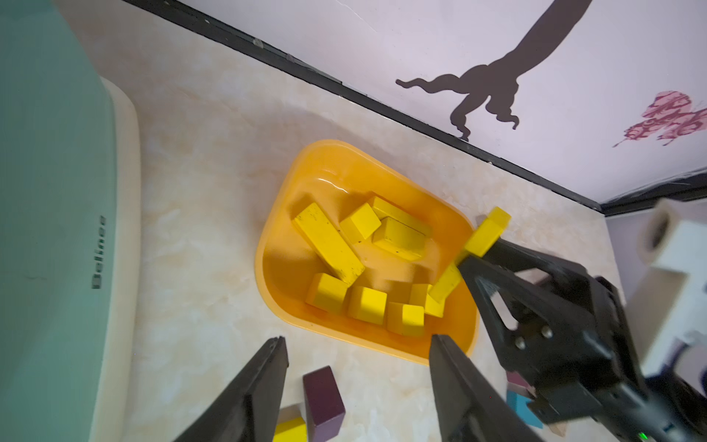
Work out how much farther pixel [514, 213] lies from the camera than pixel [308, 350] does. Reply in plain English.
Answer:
228 millimeters behind.
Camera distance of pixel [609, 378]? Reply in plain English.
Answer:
The camera is 139 millimeters from pixel [609, 378].
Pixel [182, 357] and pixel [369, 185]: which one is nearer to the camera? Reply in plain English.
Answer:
It's pixel [182, 357].
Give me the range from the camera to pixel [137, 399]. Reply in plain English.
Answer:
184 millimeters, roughly.
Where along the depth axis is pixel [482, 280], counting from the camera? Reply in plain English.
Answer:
Pixel [482, 280] sits about 189 millimeters away.
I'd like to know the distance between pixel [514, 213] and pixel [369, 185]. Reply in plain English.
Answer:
They're about 344 millimeters apart.
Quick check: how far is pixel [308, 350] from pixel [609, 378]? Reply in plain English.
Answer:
Straight line: 223 millimeters.
